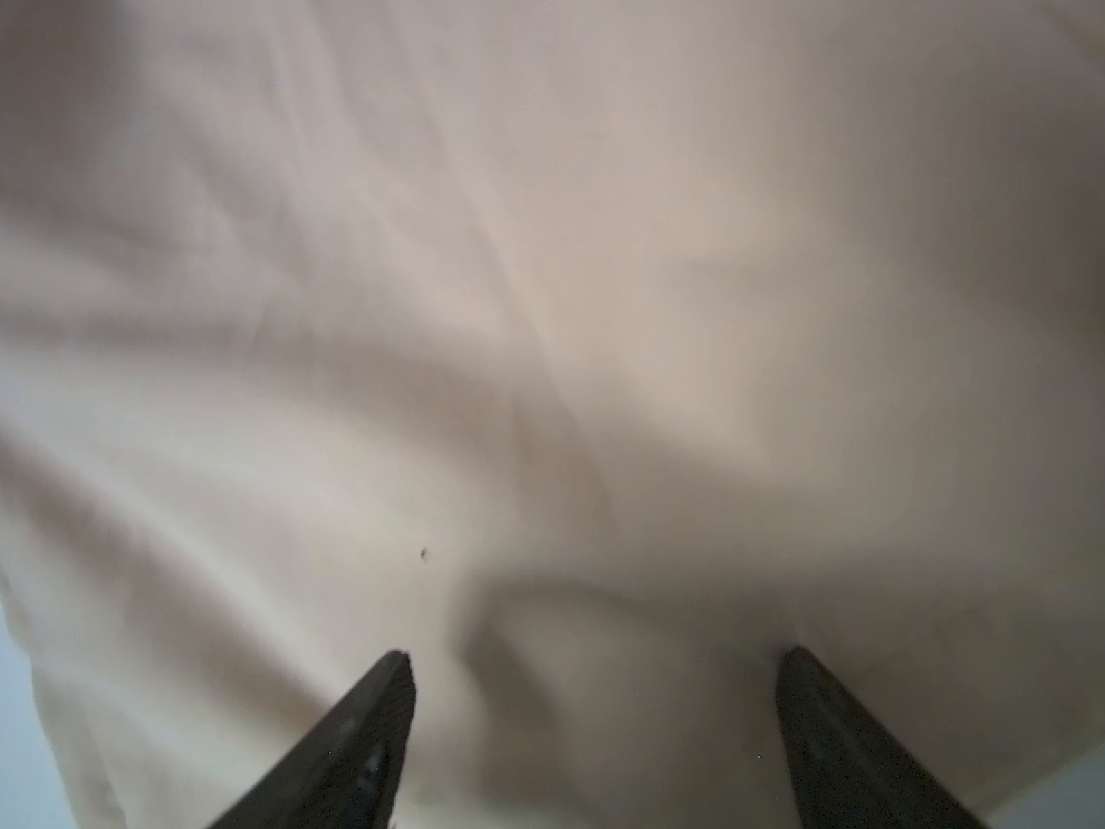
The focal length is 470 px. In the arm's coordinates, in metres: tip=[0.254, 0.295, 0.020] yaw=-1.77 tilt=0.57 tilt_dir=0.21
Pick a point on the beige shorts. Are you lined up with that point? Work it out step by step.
Beige shorts: at (583, 287)
Spot straight below the gripper: (605, 647)
Gap right in the image ≈ -0.004 m
Gap up in the image ≈ 0.077 m
Image right, in the arm's axes = (cos(yaw), sin(yaw)) = (cos(-1.77), sin(-1.77)) = (-0.198, -0.980)
Image up, in the arm's axes = (-sin(yaw), cos(yaw)) = (0.980, -0.198)
Move = gap right × image right + gap up × image up = -0.004 × (-0.198, -0.980) + 0.077 × (0.980, -0.198) = (0.076, -0.011) m
Goal = tip + move = (0.254, 0.295) + (0.076, -0.011) = (0.330, 0.284) m
Length of the move = √(0.076² + (-0.011)²) = 0.077 m
Lined up (within 0.02 m)? 0.077 ≥ 0.02, so no
